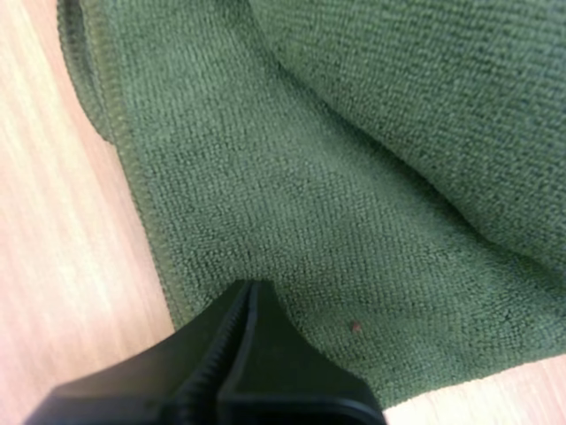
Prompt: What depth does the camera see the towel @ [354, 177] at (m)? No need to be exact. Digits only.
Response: 0.13

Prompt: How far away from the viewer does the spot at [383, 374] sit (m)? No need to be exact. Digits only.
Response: 0.12

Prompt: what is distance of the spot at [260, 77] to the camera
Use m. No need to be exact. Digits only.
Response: 0.13

